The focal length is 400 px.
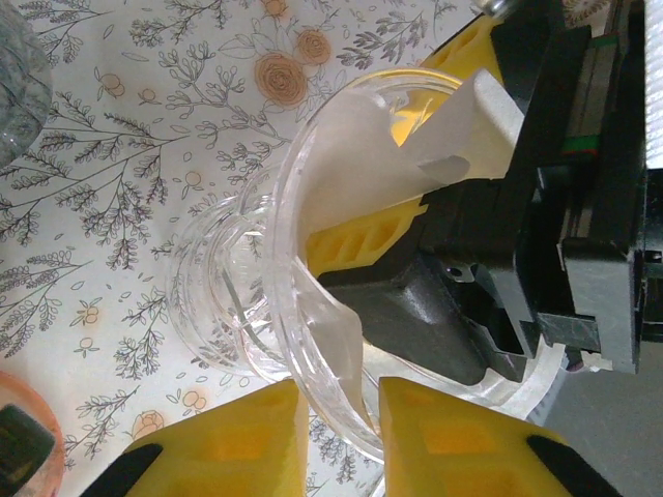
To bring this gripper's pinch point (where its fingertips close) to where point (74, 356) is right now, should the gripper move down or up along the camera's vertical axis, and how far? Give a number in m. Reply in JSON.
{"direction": "down", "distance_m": 0.022}

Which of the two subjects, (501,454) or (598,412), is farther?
(598,412)

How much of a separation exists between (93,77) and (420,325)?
233 mm

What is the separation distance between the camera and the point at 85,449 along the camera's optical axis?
0.207m

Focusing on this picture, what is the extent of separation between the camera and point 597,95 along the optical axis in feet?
0.271

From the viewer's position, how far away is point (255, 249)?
0.863 ft

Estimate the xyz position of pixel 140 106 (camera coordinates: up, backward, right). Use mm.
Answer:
(84, -236, -115)

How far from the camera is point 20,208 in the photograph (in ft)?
0.667

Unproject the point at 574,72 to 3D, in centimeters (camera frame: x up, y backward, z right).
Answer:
(3.9, -8.9, 5.3)

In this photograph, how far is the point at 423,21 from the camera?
35.7 centimetres

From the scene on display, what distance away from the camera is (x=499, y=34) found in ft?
0.424

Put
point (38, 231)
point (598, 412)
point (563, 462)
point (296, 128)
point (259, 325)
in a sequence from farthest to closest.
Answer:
point (598, 412), point (296, 128), point (259, 325), point (38, 231), point (563, 462)

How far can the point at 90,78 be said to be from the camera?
0.737ft

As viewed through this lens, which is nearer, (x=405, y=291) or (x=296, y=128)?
(x=405, y=291)

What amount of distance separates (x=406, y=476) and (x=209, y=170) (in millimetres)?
226

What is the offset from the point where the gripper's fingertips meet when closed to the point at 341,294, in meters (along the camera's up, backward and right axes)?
(0.022, -0.013, 0.000)

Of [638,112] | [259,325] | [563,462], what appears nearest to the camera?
[563,462]

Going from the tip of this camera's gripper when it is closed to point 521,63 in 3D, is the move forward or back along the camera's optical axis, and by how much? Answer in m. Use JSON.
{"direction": "forward", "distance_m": 0.037}

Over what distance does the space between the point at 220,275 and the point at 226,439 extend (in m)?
0.186

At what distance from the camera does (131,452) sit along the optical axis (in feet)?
0.202

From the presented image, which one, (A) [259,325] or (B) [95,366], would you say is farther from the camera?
(A) [259,325]

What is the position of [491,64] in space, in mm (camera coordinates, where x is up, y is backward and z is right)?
(63, -137, 53)

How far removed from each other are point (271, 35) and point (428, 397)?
0.913 feet

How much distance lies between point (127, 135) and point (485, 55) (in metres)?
0.195

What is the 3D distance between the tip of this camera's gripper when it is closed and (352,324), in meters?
0.017

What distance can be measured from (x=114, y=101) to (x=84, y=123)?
0.021 metres

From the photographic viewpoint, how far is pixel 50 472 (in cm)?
19.8
